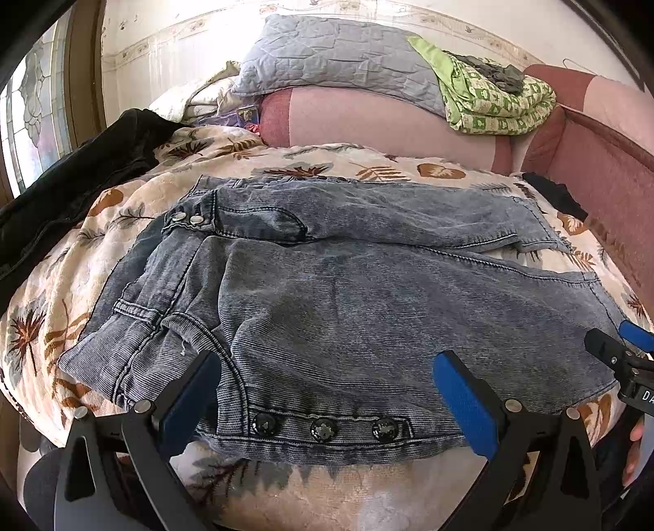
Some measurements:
The bed at (409,171) and pixel (464,255) differ in depth, and the closer of them is pixel (464,255).
The photo places pixel (266,451) at a depth of 10 centimetres.
Seen from the camera, of pixel (524,214) and pixel (459,430) the further one is pixel (524,214).
Pixel (189,171) appears at a camera distance of 38 centimetres.
